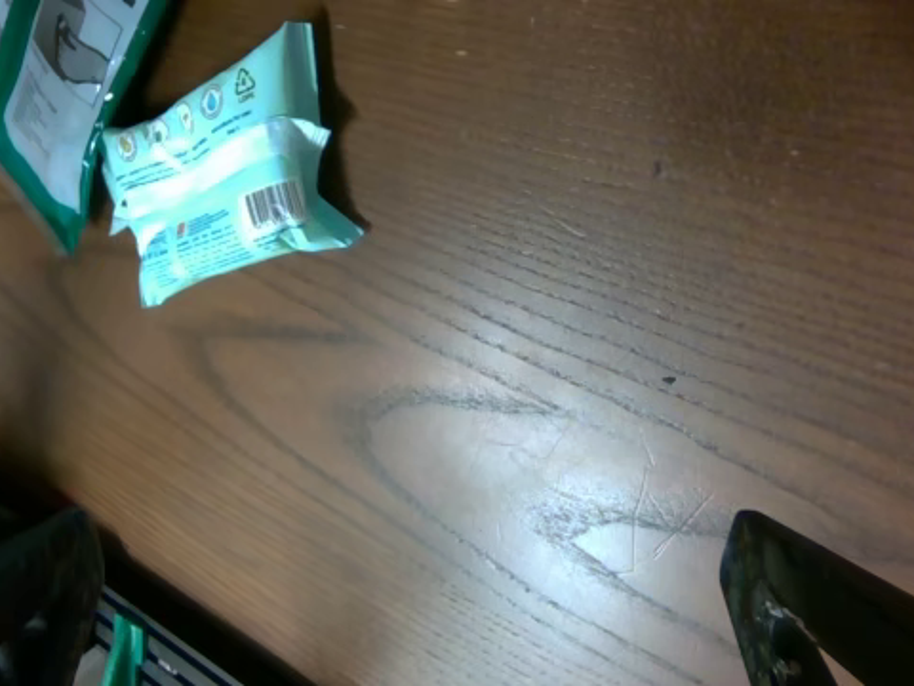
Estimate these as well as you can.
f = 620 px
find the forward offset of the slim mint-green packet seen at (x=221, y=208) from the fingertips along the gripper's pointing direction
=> 16.9 cm ahead.
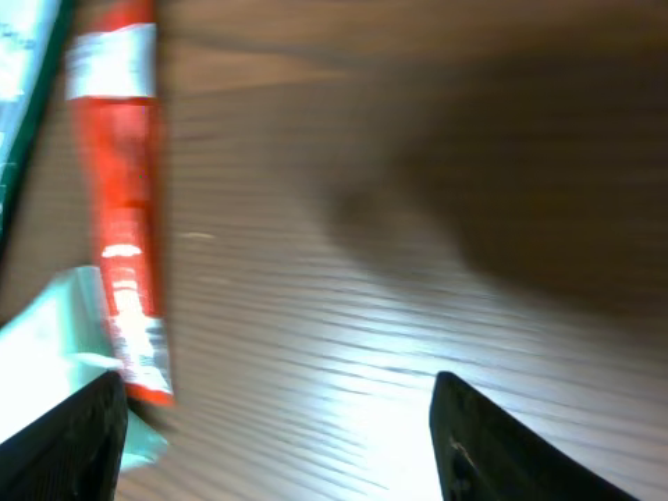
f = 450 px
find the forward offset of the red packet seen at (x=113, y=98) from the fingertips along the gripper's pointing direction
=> 9.9 cm ahead.
